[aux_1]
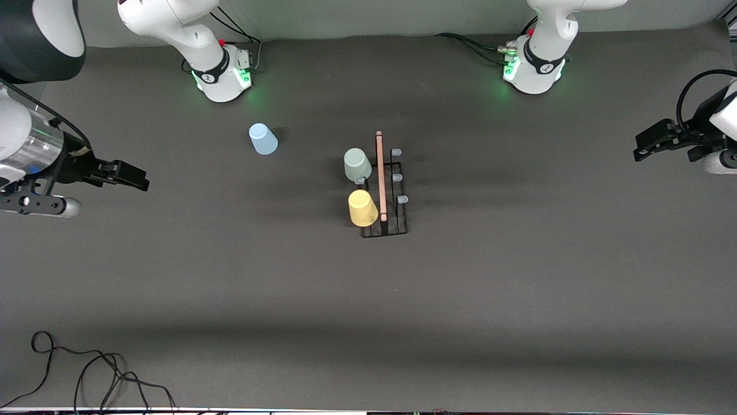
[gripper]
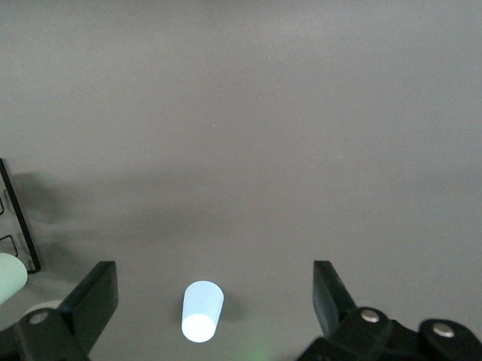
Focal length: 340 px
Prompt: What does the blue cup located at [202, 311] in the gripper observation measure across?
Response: Approximately 67 mm

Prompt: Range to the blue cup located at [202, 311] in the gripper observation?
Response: Approximately 558 mm

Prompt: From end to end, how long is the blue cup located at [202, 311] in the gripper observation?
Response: Approximately 104 mm

